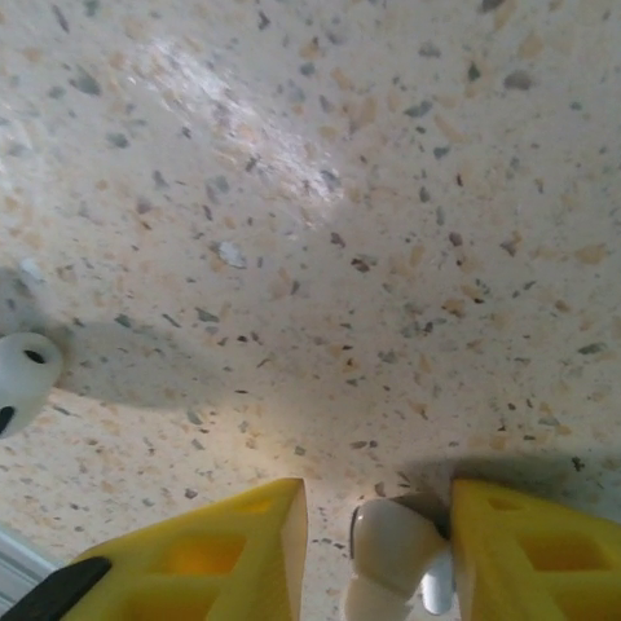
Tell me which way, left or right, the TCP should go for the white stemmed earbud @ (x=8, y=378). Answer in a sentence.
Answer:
In the photo, the white stemmed earbud @ (x=8, y=378) is found to the left of the gripper.
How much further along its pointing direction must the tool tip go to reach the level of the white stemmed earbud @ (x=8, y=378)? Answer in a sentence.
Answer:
Looking down the gripper's axis, the fingertips are behind the white stemmed earbud @ (x=8, y=378) by 0.8 cm.
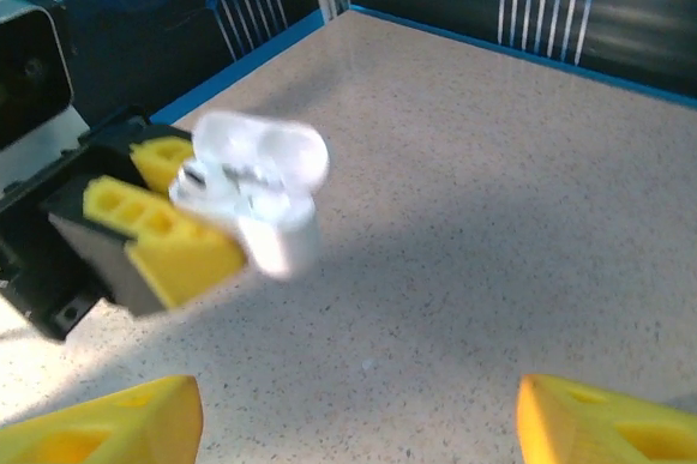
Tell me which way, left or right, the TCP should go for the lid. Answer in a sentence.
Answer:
In the photo, the lid is found to the left of the gripper.
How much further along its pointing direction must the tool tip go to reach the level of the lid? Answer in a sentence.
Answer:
Looking down the gripper's axis, the fingertips are behind the lid by 9.2 cm.
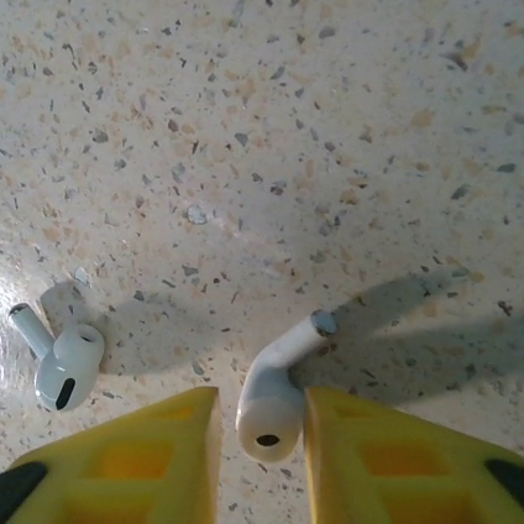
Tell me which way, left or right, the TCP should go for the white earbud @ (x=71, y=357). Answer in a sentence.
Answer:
In the photo, the white earbud @ (x=71, y=357) is found to the left of the gripper.
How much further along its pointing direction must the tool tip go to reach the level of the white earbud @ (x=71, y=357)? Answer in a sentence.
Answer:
Looking down the gripper's axis, the fingertips are behind the white earbud @ (x=71, y=357) by 2.8 cm.
